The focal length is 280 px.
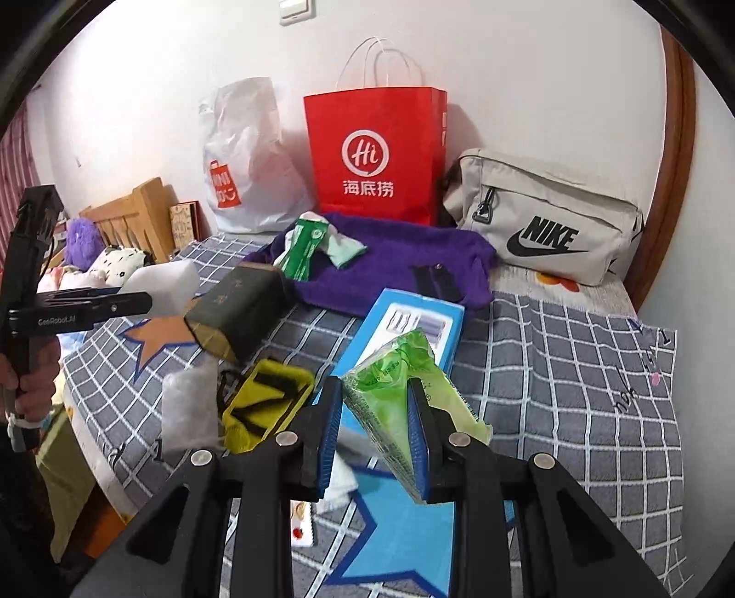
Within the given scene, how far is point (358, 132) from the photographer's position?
0.402 meters

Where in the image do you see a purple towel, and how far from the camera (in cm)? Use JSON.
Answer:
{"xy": [395, 267], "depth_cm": 42.8}

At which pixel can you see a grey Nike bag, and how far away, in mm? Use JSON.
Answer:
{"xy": [542, 221], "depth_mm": 364}

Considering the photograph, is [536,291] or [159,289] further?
[536,291]

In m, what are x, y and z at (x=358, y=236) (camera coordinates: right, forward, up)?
(-0.026, 0.494, 0.137)

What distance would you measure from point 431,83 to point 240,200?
0.430 metres

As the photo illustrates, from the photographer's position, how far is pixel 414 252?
0.457 meters

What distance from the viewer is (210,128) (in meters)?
0.380

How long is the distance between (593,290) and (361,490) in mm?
477

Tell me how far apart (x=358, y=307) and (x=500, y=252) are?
26.0cm

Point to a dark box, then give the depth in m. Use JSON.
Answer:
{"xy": [234, 313], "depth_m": 0.280}

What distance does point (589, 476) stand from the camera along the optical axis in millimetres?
174

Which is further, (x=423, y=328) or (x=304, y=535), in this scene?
(x=423, y=328)

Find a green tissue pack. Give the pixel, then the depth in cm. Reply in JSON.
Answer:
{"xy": [400, 396], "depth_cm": 11.3}

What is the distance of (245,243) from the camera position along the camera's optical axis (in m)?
0.521

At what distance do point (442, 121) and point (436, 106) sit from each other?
4.9cm

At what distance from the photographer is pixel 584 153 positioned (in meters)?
0.364

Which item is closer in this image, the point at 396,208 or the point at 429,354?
the point at 429,354

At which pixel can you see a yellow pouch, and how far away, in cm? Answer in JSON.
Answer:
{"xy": [262, 405], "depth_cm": 24.0}

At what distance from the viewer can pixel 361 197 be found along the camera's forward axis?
1.585 ft

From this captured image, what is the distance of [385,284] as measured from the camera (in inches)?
15.56

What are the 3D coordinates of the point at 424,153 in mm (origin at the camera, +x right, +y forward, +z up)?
(81, 393, 251)
